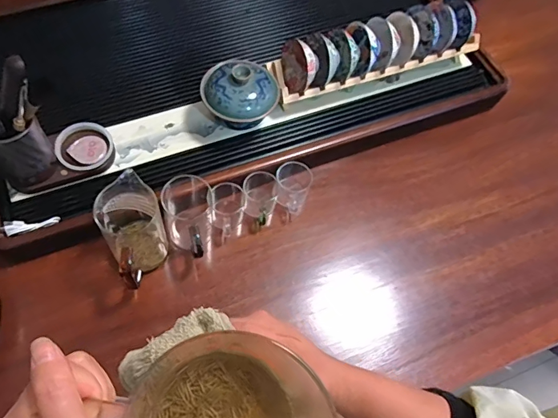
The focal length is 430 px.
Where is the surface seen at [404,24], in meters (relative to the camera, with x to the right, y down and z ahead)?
(0.200, -0.301, 0.783)

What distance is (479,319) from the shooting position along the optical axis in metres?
0.679

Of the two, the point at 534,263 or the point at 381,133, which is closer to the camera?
the point at 534,263

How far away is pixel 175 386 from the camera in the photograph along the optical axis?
301 mm

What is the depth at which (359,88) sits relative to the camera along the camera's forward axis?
81.6 cm

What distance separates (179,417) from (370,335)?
401mm

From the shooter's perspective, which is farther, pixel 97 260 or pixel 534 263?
pixel 534 263

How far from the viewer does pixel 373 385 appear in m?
0.329

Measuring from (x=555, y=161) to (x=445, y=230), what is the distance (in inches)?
11.25

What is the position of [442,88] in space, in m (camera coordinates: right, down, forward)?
(0.304, -0.224, 0.904)

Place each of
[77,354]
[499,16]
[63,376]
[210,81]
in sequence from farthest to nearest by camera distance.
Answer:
[499,16] → [210,81] → [77,354] → [63,376]

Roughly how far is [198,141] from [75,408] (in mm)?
555

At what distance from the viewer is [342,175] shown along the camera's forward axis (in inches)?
30.08

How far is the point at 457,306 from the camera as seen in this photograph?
679 mm

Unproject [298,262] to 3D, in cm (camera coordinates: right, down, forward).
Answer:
(2.6, 8.6, 67.5)

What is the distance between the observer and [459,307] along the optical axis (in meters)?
0.679

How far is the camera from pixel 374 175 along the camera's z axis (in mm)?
787

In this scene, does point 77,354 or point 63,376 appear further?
point 77,354

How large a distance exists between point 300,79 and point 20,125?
443 millimetres

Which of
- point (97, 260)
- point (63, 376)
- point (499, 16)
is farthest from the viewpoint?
point (499, 16)

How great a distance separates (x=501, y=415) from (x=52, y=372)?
0.985ft

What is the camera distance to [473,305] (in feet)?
2.259

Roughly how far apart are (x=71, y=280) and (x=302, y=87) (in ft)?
1.546
